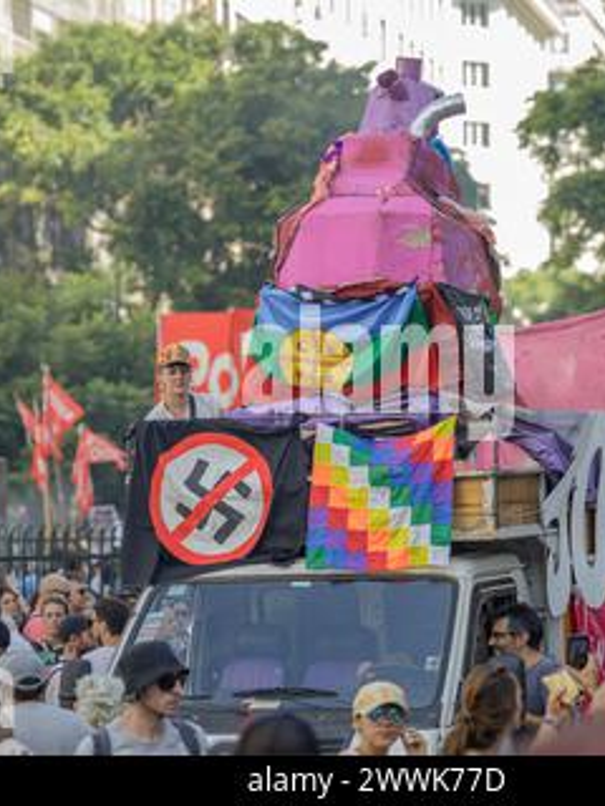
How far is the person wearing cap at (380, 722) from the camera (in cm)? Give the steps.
Edges: (342, 751), (426, 751)
Physical span ≈ 26.0 cm
Apparent span = 426 − 342 = 84 px
Focal length ≈ 2530 px
Distance from the camera = focal length × physical span ÷ apparent span = 2530 × 26.0 ÷ 84 = 783.1 cm
